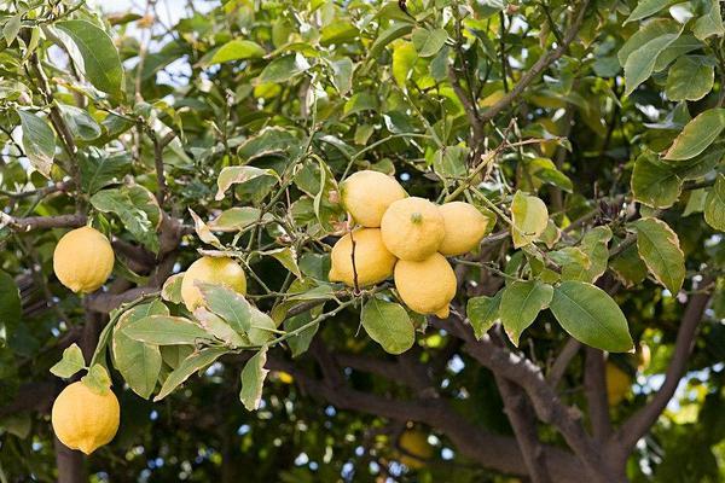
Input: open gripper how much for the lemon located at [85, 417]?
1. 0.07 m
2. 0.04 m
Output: 1
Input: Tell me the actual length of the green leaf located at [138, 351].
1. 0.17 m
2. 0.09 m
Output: 2
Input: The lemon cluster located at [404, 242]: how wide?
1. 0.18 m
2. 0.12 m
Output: 2
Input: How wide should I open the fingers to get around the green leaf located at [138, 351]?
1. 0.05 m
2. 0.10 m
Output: 1
